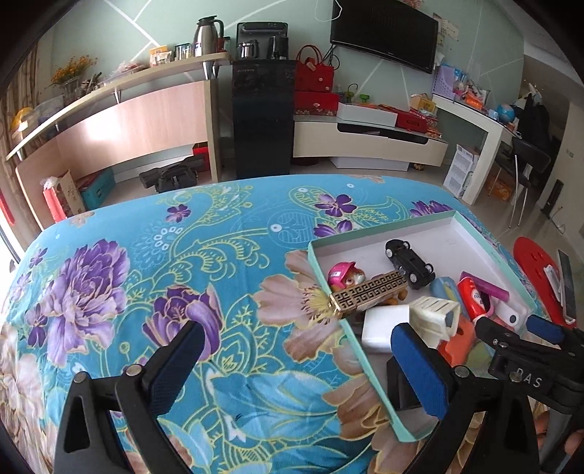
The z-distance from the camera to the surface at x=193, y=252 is 0.265 m.
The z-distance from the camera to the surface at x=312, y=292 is 0.242 m.
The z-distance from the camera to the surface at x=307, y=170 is 1.384 m.
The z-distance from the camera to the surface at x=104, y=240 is 0.268 m.
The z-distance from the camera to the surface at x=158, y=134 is 1.014 m.
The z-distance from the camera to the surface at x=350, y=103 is 1.272 m.
